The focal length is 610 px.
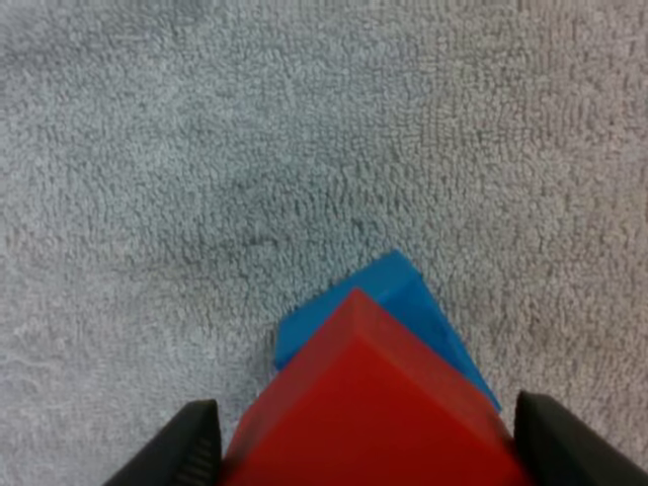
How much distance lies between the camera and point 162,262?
0.17 metres

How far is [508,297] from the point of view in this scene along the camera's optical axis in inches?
7.09

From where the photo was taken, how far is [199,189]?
0.550ft

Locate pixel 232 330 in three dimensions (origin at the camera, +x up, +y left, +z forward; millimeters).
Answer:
(-22, 28, 177)

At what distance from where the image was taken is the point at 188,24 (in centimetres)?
15.9

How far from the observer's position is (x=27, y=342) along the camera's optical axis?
174mm

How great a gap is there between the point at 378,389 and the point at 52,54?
121 millimetres

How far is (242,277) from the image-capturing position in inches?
6.84

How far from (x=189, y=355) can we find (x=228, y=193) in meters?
0.05

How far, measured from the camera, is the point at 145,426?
182 millimetres

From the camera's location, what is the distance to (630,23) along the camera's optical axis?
0.17m

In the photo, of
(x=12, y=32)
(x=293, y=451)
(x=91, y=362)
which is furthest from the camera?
(x=91, y=362)

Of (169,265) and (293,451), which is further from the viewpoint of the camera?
(169,265)

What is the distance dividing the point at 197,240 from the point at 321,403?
3.30 inches

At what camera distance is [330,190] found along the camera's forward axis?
17.0cm

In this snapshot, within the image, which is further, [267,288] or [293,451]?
[267,288]

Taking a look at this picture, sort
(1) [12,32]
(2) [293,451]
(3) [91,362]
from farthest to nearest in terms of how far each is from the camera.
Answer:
(3) [91,362] > (1) [12,32] > (2) [293,451]

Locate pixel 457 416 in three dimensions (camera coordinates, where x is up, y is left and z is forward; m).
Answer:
(-0.027, -0.020, 0.100)

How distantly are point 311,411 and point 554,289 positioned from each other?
0.348 ft

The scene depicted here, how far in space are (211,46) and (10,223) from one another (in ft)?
0.23

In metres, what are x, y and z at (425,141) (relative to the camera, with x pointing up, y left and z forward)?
(0.030, -0.026, 0.169)

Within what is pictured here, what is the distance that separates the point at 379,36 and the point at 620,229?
0.09 metres

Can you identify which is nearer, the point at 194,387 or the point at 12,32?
the point at 12,32
